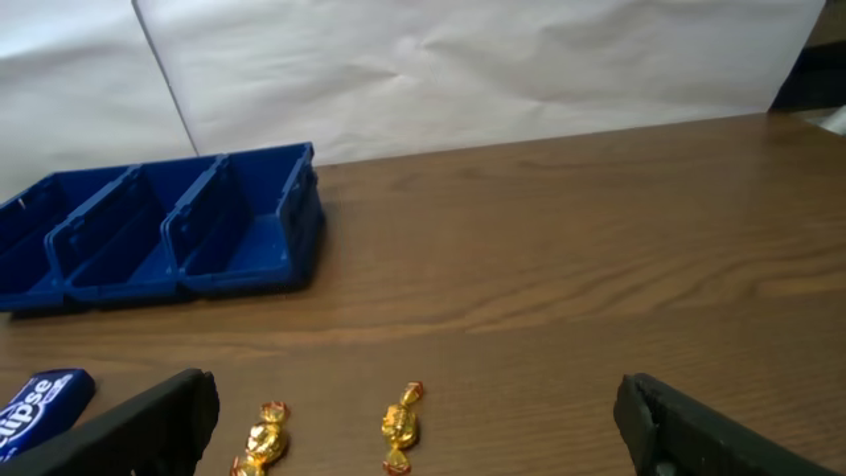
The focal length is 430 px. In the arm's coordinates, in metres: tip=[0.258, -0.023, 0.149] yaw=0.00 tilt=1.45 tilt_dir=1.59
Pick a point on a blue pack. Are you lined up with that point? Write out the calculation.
Blue pack: at (41, 396)
Going straight down, the gripper lands: below the image
Error right in the image: about -0.272 m
Error up in the image: about 0.105 m
Image right, in the arm's axes = (cos(yaw), sin(yaw)) = (cos(0.00), sin(0.00)) = (1.000, 0.000)
Image up, in the arm's axes = (-sin(yaw), cos(yaw)) = (0.000, 1.000)
Move = error right * image right + error up * image up = -0.272 * (1.000, 0.000) + 0.105 * (0.000, 1.000) = (-0.272, 0.105) m
Goal = tip + move = (0.258, -0.023) + (-0.272, 0.105) = (-0.014, 0.082) m
Length of the move = sqrt((-0.272)^2 + 0.105^2) = 0.292 m
Lined up (within 0.02 m)? 0.292 >= 0.02, so no
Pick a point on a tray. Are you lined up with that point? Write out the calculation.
Tray: at (172, 232)
Going straight down, the gripper lands: below the image
Error right in the image: about -0.221 m
Error up in the image: about 0.225 m
Image right, in the arm's axes = (cos(yaw), sin(yaw)) = (cos(0.00), sin(0.00)) = (1.000, 0.000)
Image up, in the arm's axes = (-sin(yaw), cos(yaw)) = (0.000, 1.000)
Move = error right * image right + error up * image up = -0.221 * (1.000, 0.000) + 0.225 * (0.000, 1.000) = (-0.221, 0.225) m
Goal = tip + move = (0.258, -0.023) + (-0.221, 0.225) = (0.037, 0.202) m
Length of the move = sqrt((-0.221)^2 + 0.225^2) = 0.315 m
Lined up (within 0.02 m)? 0.315 >= 0.02, so no
